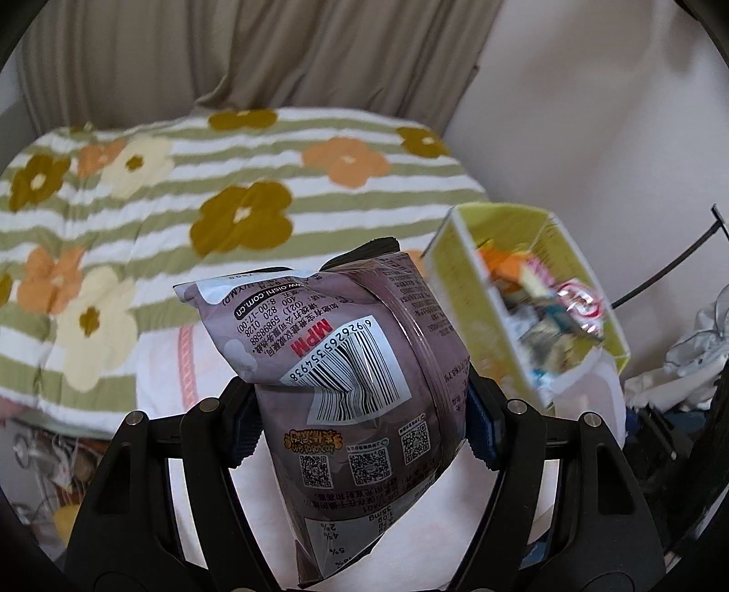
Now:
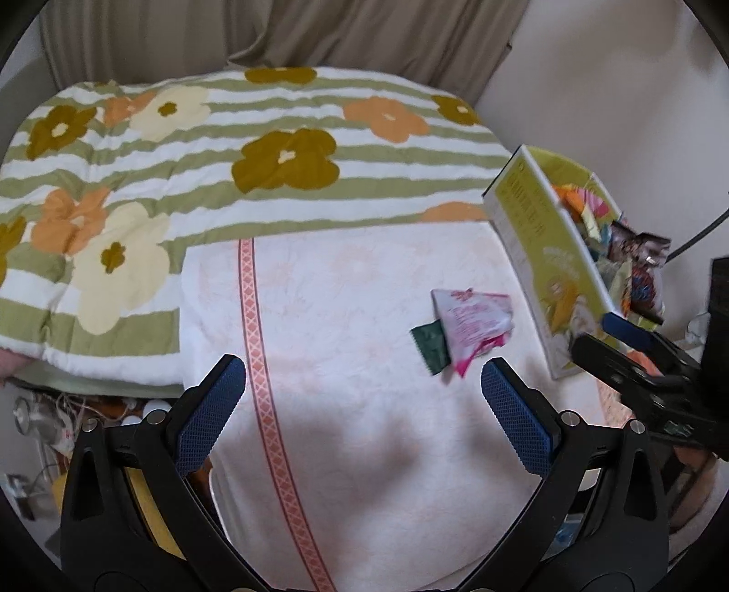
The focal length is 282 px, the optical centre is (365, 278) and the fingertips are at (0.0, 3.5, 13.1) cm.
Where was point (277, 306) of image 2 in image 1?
[212, 391]
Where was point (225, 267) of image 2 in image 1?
[169, 357]
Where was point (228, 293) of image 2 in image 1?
[172, 380]
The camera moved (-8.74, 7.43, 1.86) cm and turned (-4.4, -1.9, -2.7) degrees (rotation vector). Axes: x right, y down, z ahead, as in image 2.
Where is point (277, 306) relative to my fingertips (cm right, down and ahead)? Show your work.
Match in image 1: (212, 391)
Lens distortion: too large to triangulate
Depth ≈ 26.4 cm
Right of the camera ≈ -8.5 cm
Down from the camera ≈ 2.7 cm
Offset = (right, down, depth) - fingertips = (-8.5, 2.7, 26.4) - (0.0, 3.5, 13.1) = (-8.5, -0.8, 13.3) cm
Would closing now pinch that exact spot? no
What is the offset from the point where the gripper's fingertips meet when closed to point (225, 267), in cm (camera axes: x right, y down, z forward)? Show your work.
Match in image 1: (169, 357)
Lens distortion: too large to triangulate
Depth ≈ 26.7 cm
Right of the camera ≈ -14.5 cm
Down from the camera ≈ -1.1 cm
Offset = (right, down, depth) - fingertips = (-14.5, -1.1, 26.7) - (0.0, 3.5, 13.1) = (-14.5, -4.6, 13.6) cm
Would closing now pinch that exact spot? no
